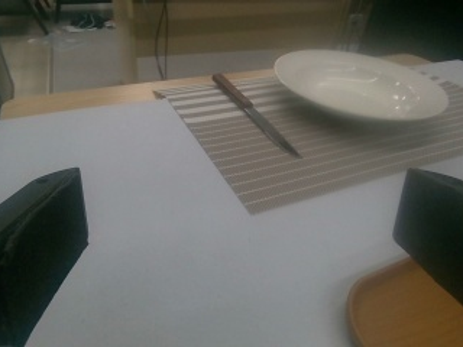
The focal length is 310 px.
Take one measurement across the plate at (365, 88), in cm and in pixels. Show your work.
Real size ~ 21.0 cm
Opposite edges: (275, 72), (448, 101)
Size in pixels = sqrt((448 - 275)**2 + (101 - 72)**2) = 175 px
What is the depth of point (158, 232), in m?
0.239
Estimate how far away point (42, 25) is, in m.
2.733
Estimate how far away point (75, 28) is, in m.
2.859
